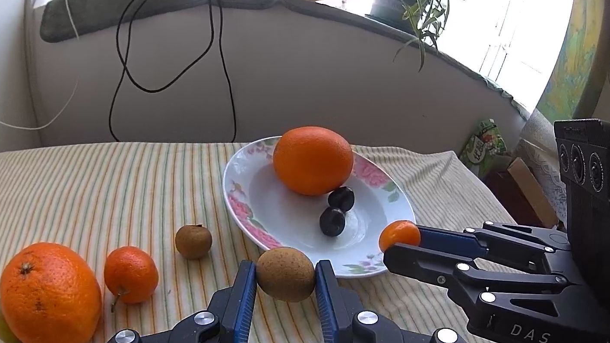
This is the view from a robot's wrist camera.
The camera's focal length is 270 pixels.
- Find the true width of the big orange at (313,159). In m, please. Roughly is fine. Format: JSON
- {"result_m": 0.07}
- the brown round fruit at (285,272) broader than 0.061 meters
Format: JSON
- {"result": false}
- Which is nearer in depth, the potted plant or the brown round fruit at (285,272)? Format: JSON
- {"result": "brown round fruit"}
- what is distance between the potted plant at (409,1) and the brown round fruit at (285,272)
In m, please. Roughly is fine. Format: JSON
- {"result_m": 0.54}
